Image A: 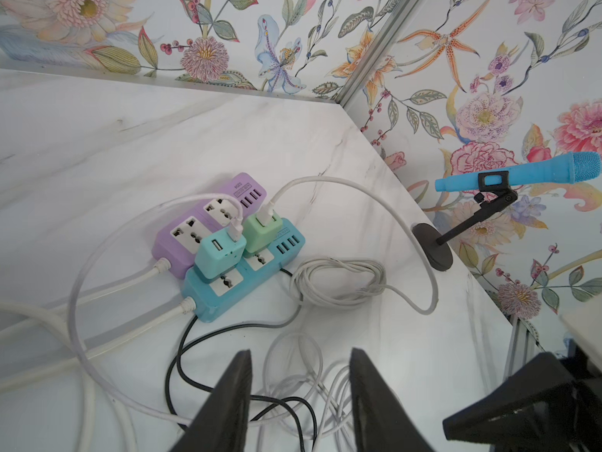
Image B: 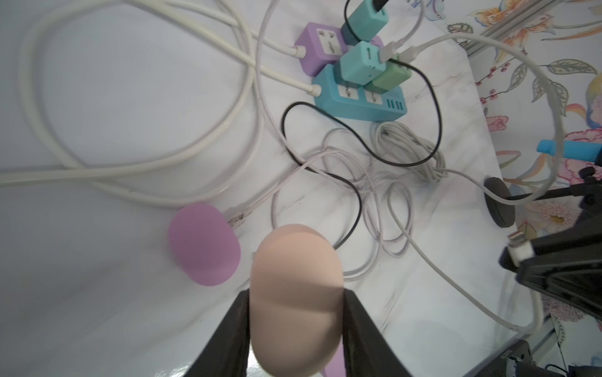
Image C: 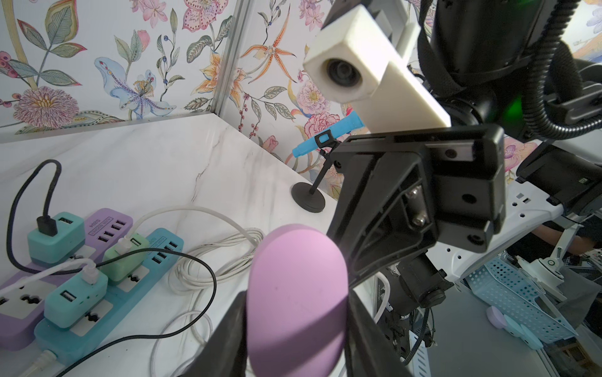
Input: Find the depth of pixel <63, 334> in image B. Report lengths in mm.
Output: Approx. 127 millimetres
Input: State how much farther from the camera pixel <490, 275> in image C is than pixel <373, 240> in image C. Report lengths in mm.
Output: Approx. 502 millimetres
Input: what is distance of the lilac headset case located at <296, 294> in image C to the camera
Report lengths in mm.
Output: Approx. 69 millimetres
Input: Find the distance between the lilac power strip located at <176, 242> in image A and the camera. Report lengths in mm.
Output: Approx. 268 millimetres
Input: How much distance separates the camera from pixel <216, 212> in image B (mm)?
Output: Approx. 163 millimetres
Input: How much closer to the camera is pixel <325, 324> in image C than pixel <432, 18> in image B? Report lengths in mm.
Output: 539 millimetres
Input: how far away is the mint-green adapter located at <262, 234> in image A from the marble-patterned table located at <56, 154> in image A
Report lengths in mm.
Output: Approx. 240 millimetres
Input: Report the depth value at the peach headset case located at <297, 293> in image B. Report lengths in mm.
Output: Approx. 82 millimetres
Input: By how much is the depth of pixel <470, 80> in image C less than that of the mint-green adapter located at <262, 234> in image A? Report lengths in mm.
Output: 132 millimetres
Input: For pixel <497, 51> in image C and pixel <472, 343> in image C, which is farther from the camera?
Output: Pixel <472, 343> in image C
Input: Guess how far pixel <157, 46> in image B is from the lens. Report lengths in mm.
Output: Approx. 191 millimetres
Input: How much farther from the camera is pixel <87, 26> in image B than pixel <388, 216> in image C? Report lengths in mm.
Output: 34 millimetres
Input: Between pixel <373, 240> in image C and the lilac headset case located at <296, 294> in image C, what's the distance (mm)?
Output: Approx. 76 millimetres
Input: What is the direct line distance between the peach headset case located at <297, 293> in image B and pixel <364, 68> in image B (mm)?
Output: Approx. 229 millimetres
